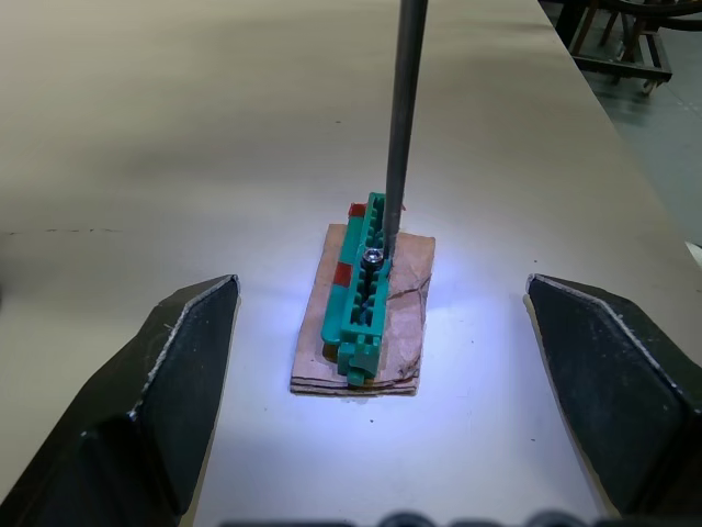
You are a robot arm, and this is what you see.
- Looking at this photo, what's the depth of the surface at (531,70)?
1. 90.8 centimetres
2. 42.4 centimetres
3. 9.3 centimetres
4. 19.8 centimetres
- 4. 19.8 centimetres
- Looking at this photo, what's the depth of the surface at (337,149)?
1. 10.0 centimetres
2. 15.2 centimetres
3. 6.6 centimetres
4. 23.1 centimetres
- 2. 15.2 centimetres
- Looking at this photo, what's the depth of the surface at (308,473)?
1. 5.3 centimetres
2. 8.2 centimetres
3. 3.4 centimetres
- 2. 8.2 centimetres
- Looking at this photo, what's the depth of the surface at (279,282)?
1. 11.3 centimetres
2. 24.0 centimetres
- 1. 11.3 centimetres
- Looking at this photo, what's the depth of the screw @ (373,258)?
1. 22.9 centimetres
2. 9.5 centimetres
3. 14.7 centimetres
- 2. 9.5 centimetres
